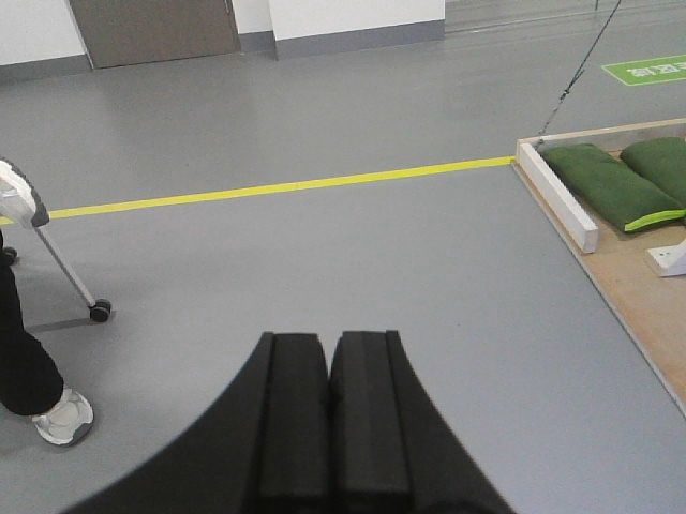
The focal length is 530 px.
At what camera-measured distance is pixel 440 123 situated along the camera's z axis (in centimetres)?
222.9

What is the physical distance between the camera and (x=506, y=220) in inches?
64.15

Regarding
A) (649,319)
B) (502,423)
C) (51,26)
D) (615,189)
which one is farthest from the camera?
(51,26)

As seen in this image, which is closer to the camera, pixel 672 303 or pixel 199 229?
pixel 672 303

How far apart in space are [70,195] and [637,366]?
1988 millimetres

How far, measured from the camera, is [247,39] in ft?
10.765

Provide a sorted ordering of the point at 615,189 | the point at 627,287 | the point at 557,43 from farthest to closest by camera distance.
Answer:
the point at 557,43 > the point at 615,189 > the point at 627,287

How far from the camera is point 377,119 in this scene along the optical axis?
2.330m

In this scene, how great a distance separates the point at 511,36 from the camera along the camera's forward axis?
2.974 metres

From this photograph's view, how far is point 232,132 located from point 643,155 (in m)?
1.617

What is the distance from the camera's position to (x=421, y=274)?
147.8 cm

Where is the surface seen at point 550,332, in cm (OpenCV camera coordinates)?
(52.0, 23.4, 126.1)

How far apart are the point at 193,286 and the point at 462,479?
60.56 inches

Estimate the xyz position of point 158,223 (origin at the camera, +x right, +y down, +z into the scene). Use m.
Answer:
(-0.601, -0.037, 1.863)

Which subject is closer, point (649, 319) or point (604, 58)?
point (649, 319)

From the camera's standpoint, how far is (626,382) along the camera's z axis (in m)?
1.127

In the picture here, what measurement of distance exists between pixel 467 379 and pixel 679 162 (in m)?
0.993

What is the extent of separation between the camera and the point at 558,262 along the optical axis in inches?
57.13

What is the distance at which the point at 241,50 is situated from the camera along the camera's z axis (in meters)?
3.323

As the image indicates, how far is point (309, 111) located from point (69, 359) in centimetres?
153.2

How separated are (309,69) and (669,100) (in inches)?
67.87

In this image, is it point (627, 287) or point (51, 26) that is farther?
point (51, 26)

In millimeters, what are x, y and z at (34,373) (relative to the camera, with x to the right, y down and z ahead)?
(-613, 290, 1112)
